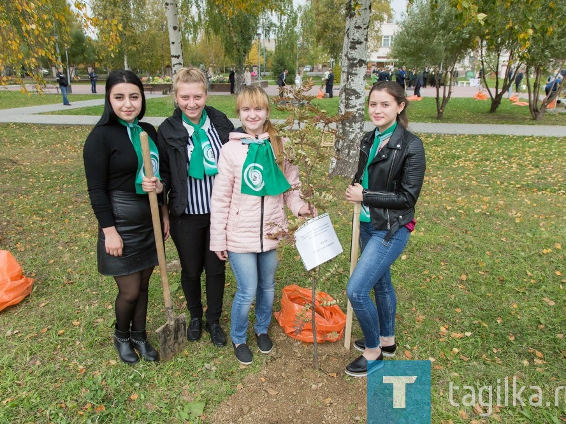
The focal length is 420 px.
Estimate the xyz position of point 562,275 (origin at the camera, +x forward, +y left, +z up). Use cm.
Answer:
(426, -280, -64)

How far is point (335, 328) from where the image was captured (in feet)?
10.7

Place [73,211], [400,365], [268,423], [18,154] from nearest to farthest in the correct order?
[268,423] < [400,365] < [73,211] < [18,154]

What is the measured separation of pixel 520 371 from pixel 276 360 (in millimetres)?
1718

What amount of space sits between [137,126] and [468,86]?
3960 cm

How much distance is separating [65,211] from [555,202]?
24.1 feet

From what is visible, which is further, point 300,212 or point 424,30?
point 424,30

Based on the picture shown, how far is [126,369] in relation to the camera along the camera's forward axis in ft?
9.60

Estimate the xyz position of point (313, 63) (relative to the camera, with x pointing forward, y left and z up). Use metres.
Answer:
(46.83, -3.45, 16.70)

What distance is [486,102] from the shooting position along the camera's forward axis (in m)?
21.0

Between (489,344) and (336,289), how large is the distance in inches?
53.2

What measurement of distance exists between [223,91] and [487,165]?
21.0 m

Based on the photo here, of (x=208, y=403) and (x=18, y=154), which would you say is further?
(x=18, y=154)

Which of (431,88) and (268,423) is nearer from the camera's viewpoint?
(268,423)

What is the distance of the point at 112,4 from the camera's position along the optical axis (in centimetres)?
939

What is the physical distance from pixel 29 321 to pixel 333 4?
124ft

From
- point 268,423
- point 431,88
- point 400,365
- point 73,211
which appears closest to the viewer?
point 268,423

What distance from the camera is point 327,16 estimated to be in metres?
36.1

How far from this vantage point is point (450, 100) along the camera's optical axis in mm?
22397

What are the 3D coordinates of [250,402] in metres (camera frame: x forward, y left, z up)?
(2.67, 0.21, -1.22)

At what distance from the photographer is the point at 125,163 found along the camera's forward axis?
97.0 inches

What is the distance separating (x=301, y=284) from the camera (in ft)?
13.6

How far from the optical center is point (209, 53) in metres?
37.8
